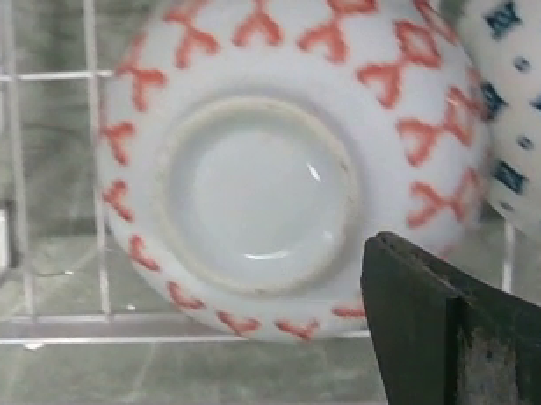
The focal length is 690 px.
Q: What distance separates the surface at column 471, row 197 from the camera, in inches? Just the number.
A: 7.3
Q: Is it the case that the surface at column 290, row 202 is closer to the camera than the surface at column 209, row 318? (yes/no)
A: yes
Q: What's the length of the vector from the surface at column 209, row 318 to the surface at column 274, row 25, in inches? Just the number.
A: 3.1
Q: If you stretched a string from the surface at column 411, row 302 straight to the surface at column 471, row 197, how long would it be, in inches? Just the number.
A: 2.8
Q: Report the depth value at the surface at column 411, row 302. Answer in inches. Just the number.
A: 4.8
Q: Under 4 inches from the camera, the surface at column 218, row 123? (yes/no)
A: no
